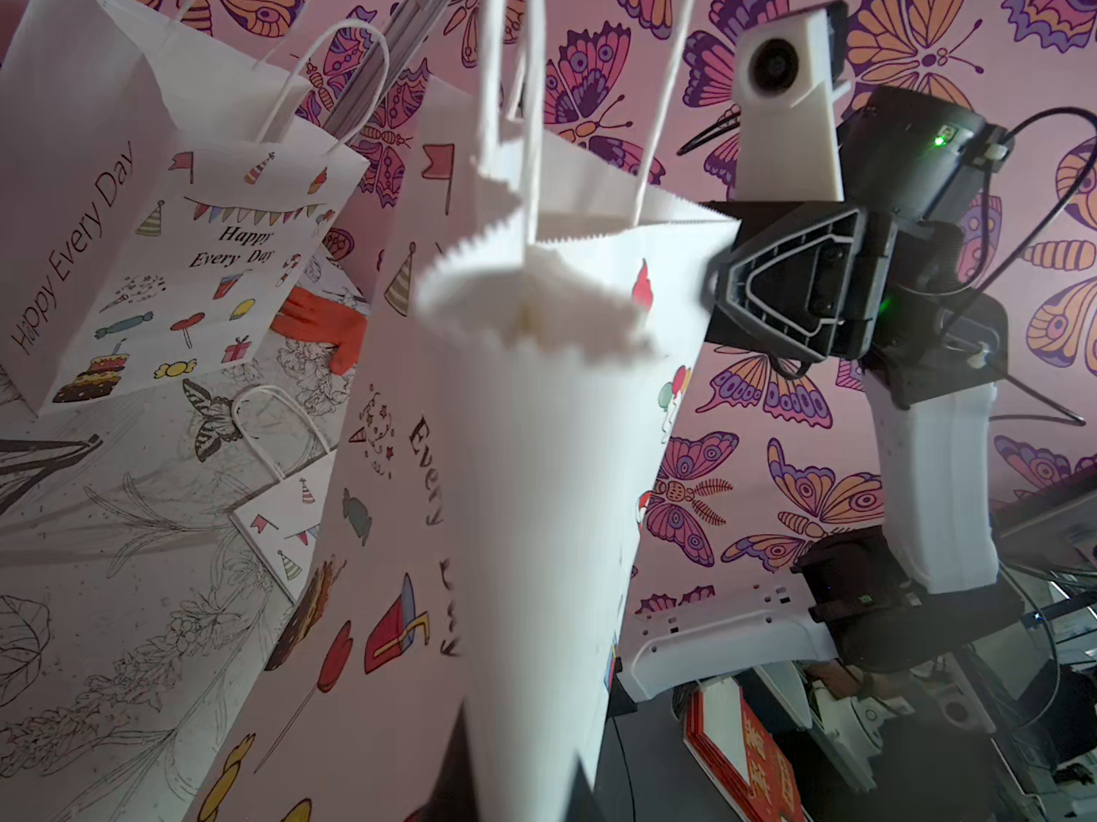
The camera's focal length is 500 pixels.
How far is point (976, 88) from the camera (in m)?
0.539
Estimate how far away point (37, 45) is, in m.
0.312
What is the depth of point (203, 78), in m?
0.385
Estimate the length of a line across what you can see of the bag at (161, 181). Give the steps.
Actual size ≈ 29.0 cm
Edges: (91, 399), (209, 36)
Size in pixels = √((209 − 91)² + (399 − 36)²) = 382 px
